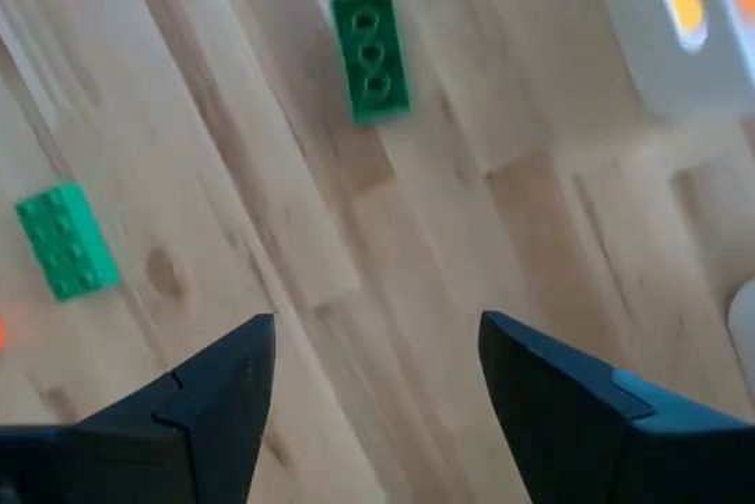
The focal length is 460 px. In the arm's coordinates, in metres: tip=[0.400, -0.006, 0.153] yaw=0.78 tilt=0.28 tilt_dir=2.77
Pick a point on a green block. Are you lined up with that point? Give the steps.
Green block: pixel (55, 212)
Going straight down, the gripper lands at: (389, 256)
Gap right in the picture ≈ -0.190 m
Gap up in the picture ≈ 0.026 m
Picture right, in the arm's axes = (cos(yaw), sin(yaw)) = (cos(0.78), sin(0.78)) = (0.711, 0.703)
Picture up, in the arm's axes = (-sin(yaw), cos(yaw)) = (-0.703, 0.711)
Move = gap right × picture right + gap up × picture up = -0.190 × (0.711, 0.703) + 0.026 × (-0.703, 0.711) = (-0.153, -0.115) m
New position = tip + move = (0.400, -0.006) + (-0.153, -0.115) = (0.247, -0.121) m
Distance to move = √((-0.153)² + (-0.115)²) = 0.191 m
Lined up (within 0.02 m)? 0.191 ≥ 0.02, so no
